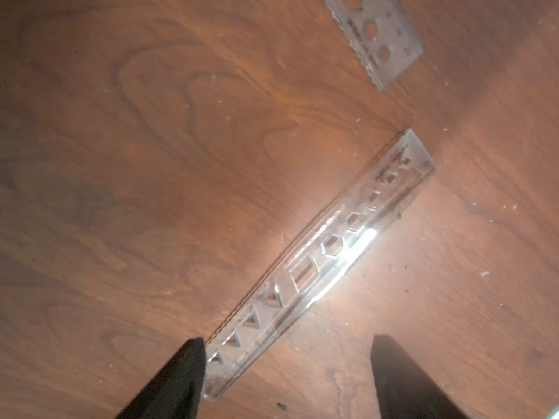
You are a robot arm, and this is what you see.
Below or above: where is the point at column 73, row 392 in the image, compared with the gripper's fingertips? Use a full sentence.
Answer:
In the image, the point at column 73, row 392 is below the gripper's fingertips.
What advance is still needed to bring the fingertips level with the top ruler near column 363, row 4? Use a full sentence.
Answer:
The top ruler near column 363, row 4 lies ahead of the gripper tips, along the gripper axis, by 9 cm.
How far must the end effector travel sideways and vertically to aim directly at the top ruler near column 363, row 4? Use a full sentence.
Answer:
The gripper is lined up with the top ruler near column 363, row 4 once it moves 4 cm to the right and 12 cm up.
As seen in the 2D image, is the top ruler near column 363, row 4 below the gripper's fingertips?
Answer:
No.
